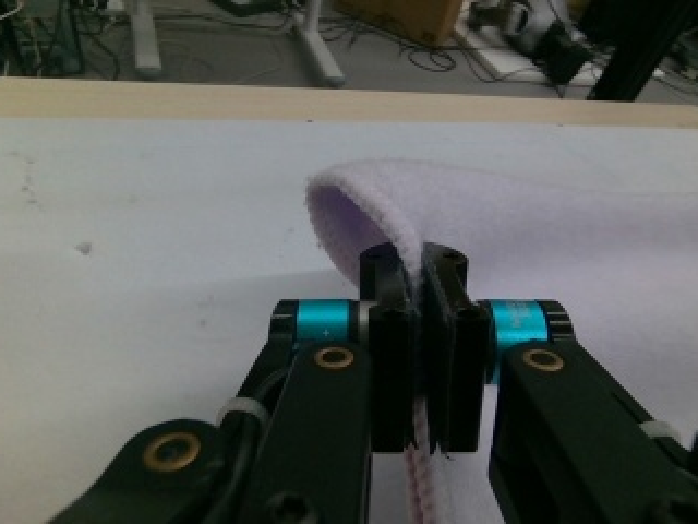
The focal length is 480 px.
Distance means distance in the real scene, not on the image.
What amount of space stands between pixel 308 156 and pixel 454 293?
0.197m

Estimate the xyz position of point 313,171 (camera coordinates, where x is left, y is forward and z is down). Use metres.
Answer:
(0.019, 0.256, -0.049)

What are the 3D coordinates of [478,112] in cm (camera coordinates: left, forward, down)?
(-10.5, 37.9, -12.1)

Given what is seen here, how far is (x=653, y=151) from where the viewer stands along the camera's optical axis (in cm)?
36.6

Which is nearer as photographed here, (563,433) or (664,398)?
(563,433)

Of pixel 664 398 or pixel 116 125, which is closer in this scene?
pixel 664 398

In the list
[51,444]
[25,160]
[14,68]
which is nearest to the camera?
[51,444]

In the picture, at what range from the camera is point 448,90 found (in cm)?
184.3

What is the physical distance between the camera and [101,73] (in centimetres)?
137.4

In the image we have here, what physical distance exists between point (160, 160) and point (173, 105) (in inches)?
2.43

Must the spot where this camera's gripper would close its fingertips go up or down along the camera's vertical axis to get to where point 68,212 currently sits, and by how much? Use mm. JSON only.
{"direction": "up", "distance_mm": 28}

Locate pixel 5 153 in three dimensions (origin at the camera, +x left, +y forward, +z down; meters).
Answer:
(0.155, 0.217, -0.049)

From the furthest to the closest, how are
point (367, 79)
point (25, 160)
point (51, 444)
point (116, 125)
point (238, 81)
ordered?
1. point (367, 79)
2. point (238, 81)
3. point (116, 125)
4. point (25, 160)
5. point (51, 444)

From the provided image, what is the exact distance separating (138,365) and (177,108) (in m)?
0.174

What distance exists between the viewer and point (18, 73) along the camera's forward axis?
124.4 cm

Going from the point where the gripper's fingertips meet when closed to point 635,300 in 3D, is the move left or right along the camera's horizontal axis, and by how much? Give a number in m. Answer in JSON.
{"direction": "right", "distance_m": 0.120}

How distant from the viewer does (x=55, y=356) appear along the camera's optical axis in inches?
6.25

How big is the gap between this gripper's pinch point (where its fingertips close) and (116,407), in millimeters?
102

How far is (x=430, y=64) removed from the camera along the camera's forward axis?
198.0cm

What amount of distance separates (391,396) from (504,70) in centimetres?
224.4

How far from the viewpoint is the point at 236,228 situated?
21.6 centimetres

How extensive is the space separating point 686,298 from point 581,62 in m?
2.162

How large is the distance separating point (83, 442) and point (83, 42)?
5.512 feet

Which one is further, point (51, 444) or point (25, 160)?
point (25, 160)

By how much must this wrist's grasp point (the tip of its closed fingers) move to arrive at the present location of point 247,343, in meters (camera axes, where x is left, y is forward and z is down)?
(0.050, 0.064, 0.023)

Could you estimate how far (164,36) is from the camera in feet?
5.424

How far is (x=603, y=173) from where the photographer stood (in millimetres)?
324
